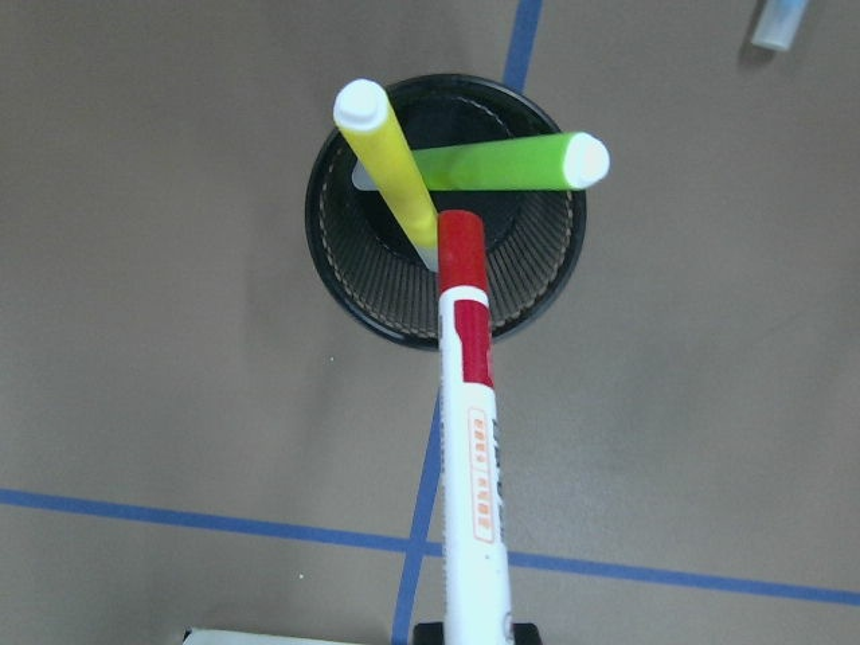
Ignore everything else; how wide is the red cap at (461, 227)?
a) 13 mm
b) 23 mm
a)

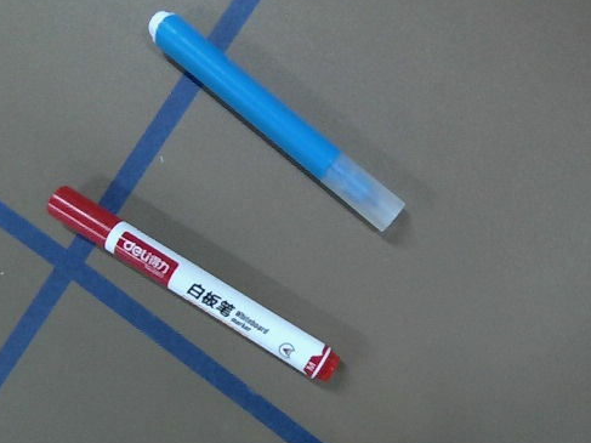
Ignore everything else; how wide is the blue pen at (181, 43)?
a) 26 mm
b) 15 mm
b)

